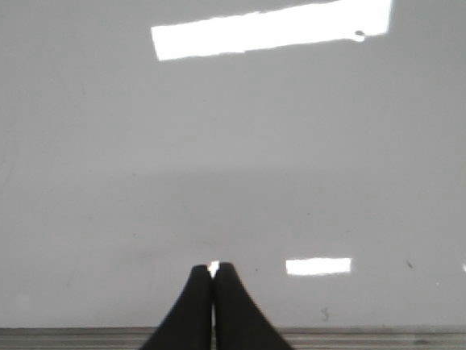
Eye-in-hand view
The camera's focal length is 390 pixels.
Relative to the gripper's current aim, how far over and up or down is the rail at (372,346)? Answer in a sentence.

Correction is 6.4 centimeters to the right and 4.7 centimeters down.

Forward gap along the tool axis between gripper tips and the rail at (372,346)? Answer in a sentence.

The rail at (372,346) is 2.9 centimeters ahead.

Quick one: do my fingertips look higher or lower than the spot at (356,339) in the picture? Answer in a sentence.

In the picture, the fingertips appear higher than the spot at (356,339).

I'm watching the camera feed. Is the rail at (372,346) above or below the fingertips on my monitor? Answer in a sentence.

In the picture, the rail at (372,346) is below the fingertips.

